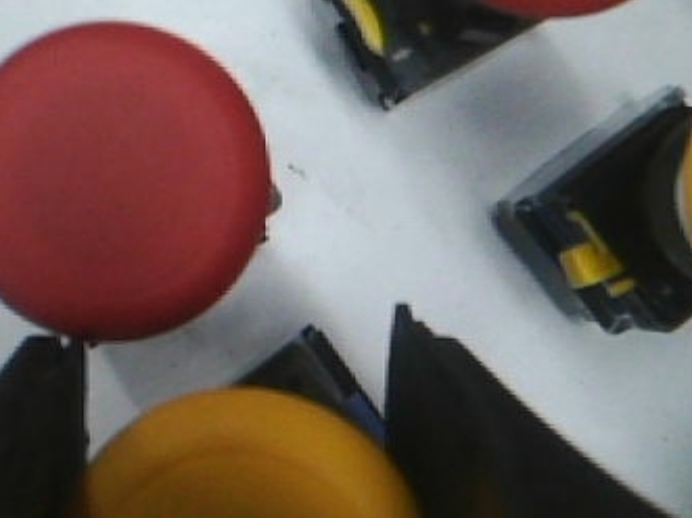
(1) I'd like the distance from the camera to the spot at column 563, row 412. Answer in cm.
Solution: Approx. 20.7 cm.
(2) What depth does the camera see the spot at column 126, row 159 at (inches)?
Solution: Approx. 4.8 in.
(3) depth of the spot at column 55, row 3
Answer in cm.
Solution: Approx. 19.3 cm.
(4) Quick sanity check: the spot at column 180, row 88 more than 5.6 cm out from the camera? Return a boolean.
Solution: True
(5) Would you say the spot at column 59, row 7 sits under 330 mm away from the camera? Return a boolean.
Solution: True
